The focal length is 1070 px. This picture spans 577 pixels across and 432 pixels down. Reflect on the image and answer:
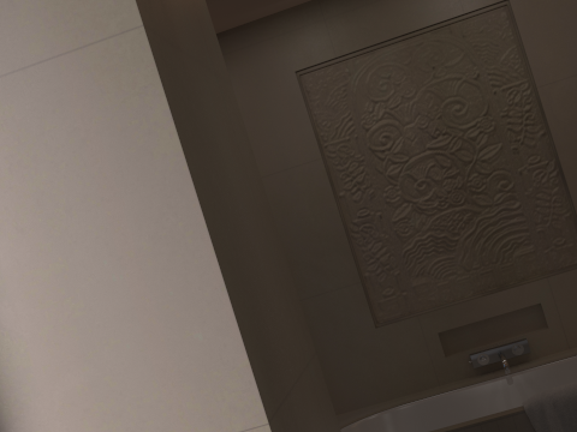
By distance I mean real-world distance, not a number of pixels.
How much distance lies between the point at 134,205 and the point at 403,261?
372 cm

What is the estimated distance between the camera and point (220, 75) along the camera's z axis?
2283 millimetres

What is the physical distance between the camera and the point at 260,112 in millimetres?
5305

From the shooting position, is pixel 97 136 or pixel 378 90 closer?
pixel 97 136

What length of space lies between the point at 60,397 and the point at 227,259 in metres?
0.34

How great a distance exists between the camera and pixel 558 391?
4104 millimetres

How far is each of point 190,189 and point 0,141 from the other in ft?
1.02

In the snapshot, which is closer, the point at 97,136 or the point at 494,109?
the point at 97,136

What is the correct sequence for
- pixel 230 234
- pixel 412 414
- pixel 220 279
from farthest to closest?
pixel 412 414 > pixel 230 234 > pixel 220 279

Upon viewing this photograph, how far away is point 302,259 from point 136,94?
12.1 ft

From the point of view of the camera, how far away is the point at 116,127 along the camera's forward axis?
163 cm

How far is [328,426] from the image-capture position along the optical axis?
2.22m

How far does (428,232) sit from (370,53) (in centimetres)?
92

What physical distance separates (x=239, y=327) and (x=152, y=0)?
56 cm

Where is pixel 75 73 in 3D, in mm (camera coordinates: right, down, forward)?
(-327, -218, 1632)

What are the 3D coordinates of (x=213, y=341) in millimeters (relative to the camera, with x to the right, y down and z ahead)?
(-114, 191, 1612)

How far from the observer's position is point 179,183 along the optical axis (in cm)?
161

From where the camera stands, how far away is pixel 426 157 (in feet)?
17.2

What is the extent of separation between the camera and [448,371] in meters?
5.21

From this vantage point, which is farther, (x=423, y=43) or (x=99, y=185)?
(x=423, y=43)

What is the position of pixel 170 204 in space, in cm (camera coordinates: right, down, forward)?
(-18, -2, 162)

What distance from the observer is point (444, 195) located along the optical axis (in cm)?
523

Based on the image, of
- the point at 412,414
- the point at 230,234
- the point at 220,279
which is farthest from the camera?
the point at 412,414
